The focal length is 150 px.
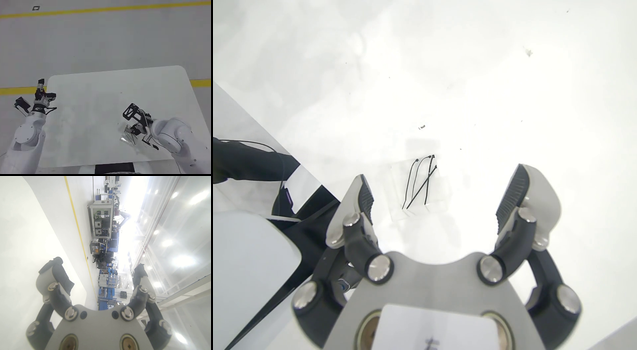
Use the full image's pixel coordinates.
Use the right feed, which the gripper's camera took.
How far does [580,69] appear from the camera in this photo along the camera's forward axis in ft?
0.762

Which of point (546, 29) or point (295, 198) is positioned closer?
point (546, 29)

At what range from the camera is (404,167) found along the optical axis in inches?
10.19

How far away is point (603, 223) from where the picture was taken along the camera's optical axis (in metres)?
0.251

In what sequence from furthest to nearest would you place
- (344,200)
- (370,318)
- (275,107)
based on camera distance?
(275,107)
(344,200)
(370,318)

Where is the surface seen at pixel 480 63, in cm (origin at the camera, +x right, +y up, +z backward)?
(7.0, 16.3, -24.0)

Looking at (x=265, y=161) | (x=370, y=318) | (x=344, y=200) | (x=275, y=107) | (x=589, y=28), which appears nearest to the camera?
(x=370, y=318)

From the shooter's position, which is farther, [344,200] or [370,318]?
[344,200]

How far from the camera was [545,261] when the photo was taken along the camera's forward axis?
0.071 meters

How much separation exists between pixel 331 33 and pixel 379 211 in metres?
0.311

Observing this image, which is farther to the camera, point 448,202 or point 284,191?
point 284,191

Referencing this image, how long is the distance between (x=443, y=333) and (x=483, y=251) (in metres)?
0.262

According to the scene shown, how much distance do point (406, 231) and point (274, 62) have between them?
0.373 m

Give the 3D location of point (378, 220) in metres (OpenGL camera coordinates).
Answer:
(-0.107, -0.104, -0.268)

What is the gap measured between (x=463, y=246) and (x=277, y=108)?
411 mm

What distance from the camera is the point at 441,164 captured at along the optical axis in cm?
25.6

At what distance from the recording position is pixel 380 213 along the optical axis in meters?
0.267

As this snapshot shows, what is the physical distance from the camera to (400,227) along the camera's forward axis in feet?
0.875

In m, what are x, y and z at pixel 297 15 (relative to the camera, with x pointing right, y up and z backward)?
(-0.235, 0.248, -0.245)

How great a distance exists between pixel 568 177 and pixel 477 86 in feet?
0.706

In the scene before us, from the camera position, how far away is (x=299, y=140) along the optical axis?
26.4 centimetres

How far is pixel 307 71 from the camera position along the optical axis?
253 mm

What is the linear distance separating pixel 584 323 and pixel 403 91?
1.739 feet
